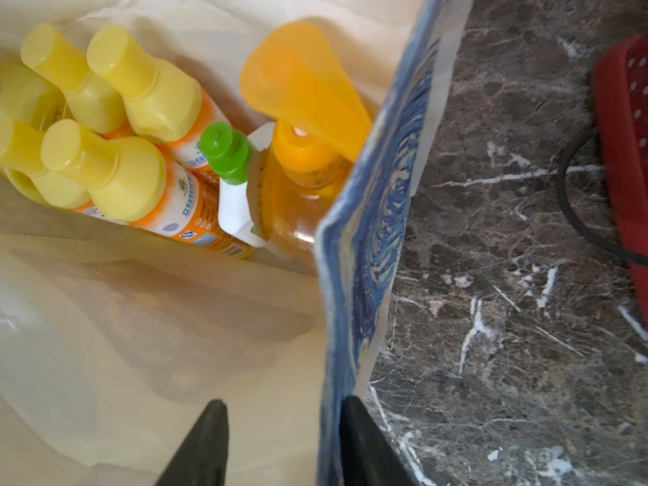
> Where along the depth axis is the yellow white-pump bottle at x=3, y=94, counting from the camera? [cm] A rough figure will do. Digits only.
18
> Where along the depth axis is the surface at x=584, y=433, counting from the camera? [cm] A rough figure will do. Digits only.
30
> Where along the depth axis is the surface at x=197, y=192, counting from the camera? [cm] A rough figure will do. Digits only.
23
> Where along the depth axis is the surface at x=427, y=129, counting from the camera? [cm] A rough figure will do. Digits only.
19
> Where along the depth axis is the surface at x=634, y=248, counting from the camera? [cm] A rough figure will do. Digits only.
30
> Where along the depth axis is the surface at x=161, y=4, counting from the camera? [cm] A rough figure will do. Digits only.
15
